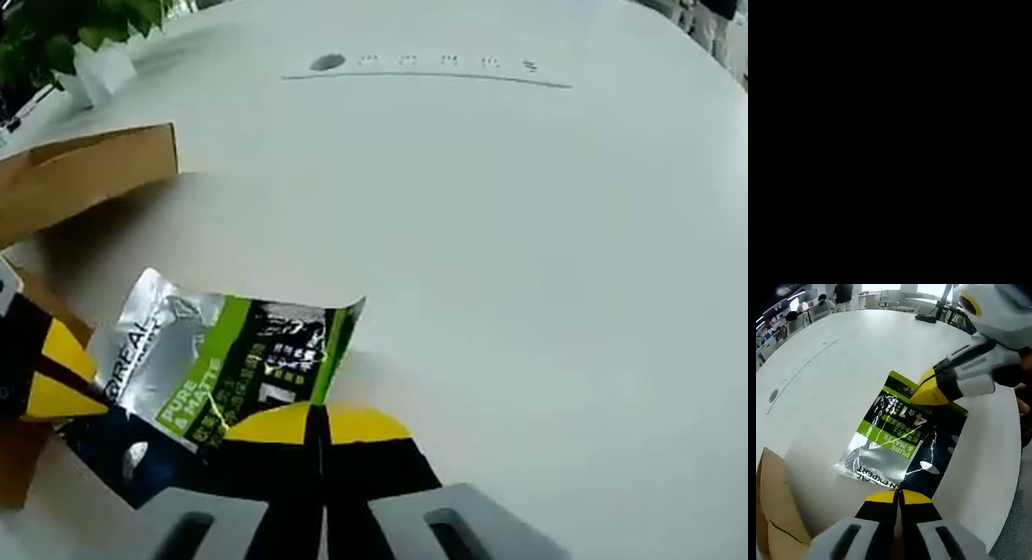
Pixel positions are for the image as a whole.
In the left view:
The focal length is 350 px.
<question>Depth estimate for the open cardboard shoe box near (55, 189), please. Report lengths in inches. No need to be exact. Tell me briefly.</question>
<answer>Approximately 5 in.</answer>
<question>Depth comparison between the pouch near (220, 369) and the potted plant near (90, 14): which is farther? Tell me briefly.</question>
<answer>I'd go with the potted plant.</answer>
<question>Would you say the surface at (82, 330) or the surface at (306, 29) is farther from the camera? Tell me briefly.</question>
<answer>It would be the surface at (306, 29).</answer>
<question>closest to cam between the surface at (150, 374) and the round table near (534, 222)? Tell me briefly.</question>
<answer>The surface at (150, 374) is in front.</answer>
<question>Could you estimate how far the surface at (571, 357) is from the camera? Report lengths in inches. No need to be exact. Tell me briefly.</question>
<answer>Estimated at 6 in.</answer>
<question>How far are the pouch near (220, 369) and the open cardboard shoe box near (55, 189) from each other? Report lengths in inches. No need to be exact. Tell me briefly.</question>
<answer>About 5 in apart.</answer>
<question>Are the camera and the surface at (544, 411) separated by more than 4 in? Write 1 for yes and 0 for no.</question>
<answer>1</answer>
